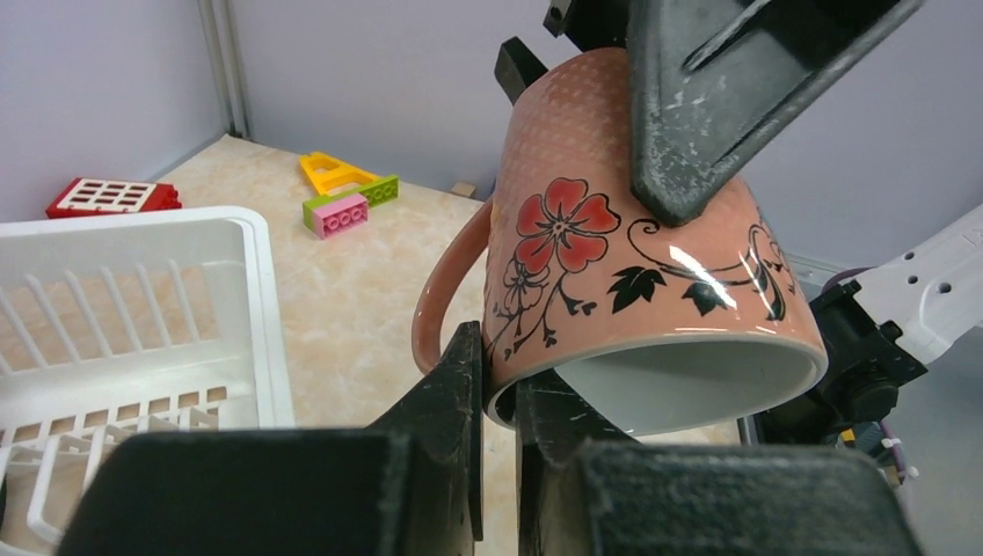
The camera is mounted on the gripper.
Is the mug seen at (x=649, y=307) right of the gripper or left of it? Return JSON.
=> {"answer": "right"}
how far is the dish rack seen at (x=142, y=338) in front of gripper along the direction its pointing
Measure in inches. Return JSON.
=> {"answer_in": 5.2}
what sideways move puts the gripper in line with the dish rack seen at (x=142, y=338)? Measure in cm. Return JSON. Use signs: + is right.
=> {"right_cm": -28.1}
